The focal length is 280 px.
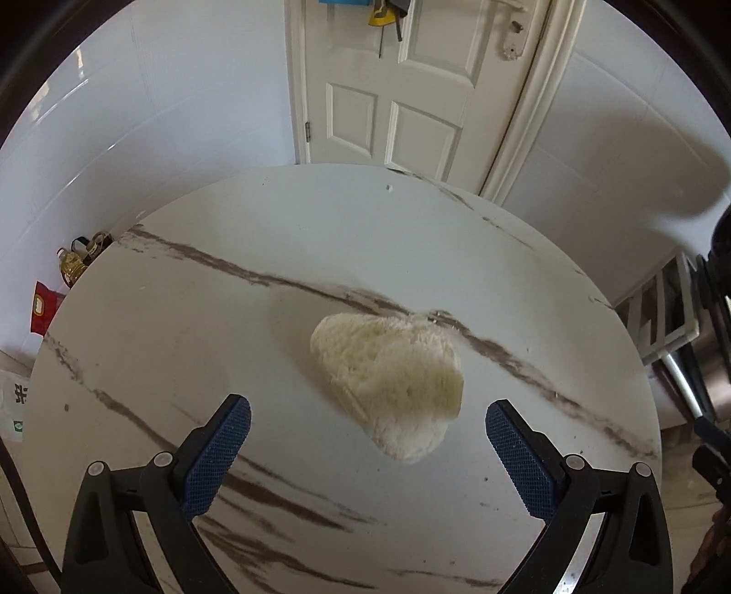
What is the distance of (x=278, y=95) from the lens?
0.923 meters

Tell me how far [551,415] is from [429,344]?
0.303ft

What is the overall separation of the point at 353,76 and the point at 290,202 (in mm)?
924

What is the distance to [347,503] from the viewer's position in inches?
4.36

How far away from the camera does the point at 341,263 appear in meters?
0.167

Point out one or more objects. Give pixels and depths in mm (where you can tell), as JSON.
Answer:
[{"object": "white rack", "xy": [662, 315]}, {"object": "round marble-patterned table", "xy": [274, 229], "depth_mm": 176}, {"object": "white door", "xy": [411, 92], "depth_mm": 663}, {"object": "red packet", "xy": [46, 310]}]

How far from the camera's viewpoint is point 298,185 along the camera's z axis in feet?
0.649

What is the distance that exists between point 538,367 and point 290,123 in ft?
4.661

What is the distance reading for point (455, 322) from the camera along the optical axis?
6.11 inches

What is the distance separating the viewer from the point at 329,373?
11.6 cm

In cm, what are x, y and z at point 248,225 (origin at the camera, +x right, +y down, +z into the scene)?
(-8.1, -6.4, 17.7)

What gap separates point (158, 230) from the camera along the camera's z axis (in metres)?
0.173

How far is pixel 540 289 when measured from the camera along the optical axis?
0.562ft

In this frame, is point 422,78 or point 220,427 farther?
point 422,78

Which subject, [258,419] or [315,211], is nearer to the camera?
[258,419]

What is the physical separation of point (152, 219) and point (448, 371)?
0.245 metres

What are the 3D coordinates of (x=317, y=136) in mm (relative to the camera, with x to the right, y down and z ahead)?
(-220, -812, 1085)

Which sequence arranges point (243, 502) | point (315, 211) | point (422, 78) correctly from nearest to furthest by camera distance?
point (243, 502)
point (315, 211)
point (422, 78)
